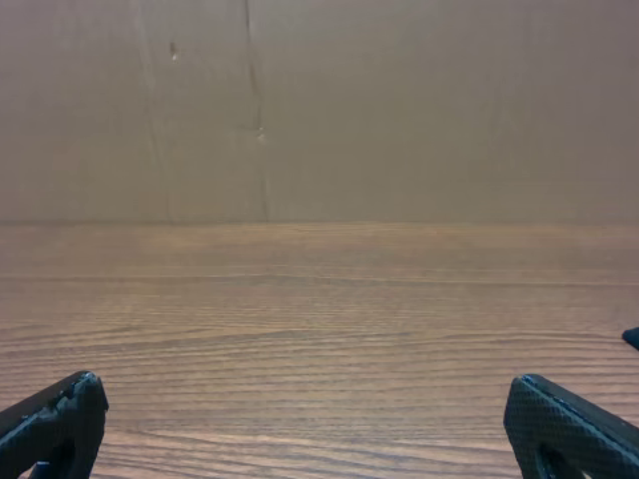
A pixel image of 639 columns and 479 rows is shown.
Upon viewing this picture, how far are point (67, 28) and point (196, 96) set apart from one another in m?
0.181

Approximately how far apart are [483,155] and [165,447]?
504 mm

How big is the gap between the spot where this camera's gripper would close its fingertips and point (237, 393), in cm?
27.0

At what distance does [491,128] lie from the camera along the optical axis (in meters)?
0.565

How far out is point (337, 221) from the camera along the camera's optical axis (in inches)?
25.05

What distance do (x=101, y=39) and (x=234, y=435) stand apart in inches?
20.12

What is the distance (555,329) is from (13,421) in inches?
17.09

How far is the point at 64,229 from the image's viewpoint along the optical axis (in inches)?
25.36

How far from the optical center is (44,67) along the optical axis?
0.560m

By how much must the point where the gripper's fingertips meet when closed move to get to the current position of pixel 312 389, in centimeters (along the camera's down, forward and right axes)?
(8.5, 24.9, -0.3)

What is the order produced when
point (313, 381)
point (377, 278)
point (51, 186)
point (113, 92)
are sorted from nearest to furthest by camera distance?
point (313, 381) < point (377, 278) < point (113, 92) < point (51, 186)

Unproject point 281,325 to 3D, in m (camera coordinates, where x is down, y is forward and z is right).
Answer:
(0.084, 0.420, -0.037)

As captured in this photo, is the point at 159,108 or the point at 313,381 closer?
the point at 313,381

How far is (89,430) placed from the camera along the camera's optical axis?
0.287ft

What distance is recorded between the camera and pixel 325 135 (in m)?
0.580

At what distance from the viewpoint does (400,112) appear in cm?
56.2

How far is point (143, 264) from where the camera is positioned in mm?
537

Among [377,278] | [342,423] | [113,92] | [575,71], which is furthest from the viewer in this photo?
[113,92]

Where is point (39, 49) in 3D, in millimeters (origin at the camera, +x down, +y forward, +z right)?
(-250, 550, -369)

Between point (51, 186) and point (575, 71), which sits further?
point (51, 186)

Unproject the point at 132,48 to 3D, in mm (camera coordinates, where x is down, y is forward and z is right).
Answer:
(-246, 544, -241)

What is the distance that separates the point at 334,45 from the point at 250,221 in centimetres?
26.9

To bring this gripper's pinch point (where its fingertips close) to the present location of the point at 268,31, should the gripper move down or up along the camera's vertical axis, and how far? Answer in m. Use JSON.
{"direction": "up", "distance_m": 0.291}

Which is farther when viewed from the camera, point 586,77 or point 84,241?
point 84,241

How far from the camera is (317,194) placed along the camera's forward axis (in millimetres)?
620

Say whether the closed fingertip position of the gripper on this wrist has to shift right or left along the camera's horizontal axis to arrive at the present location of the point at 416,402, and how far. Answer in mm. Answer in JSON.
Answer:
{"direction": "right", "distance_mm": 76}

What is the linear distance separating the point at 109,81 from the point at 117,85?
0.037 ft
